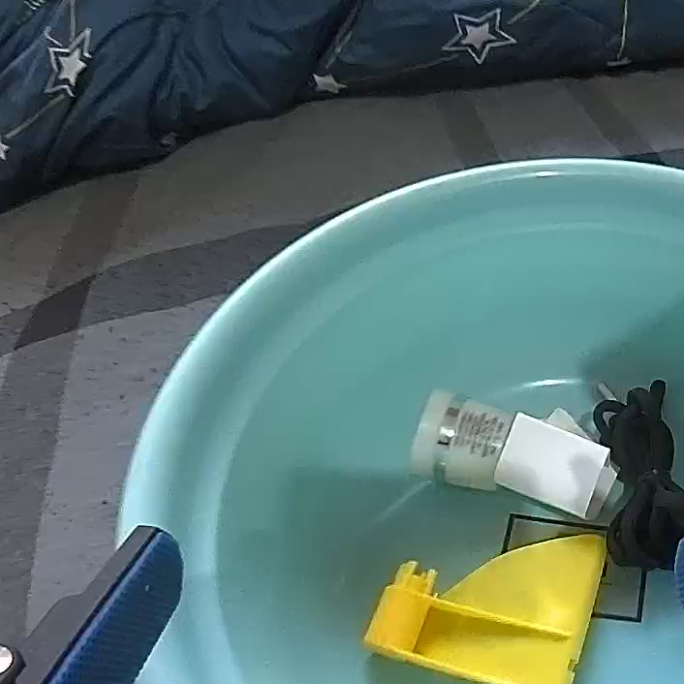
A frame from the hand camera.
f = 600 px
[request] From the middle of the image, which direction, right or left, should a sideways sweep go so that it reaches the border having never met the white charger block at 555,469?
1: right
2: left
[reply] 2
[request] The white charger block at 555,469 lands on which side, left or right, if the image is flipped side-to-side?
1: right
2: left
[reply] 2
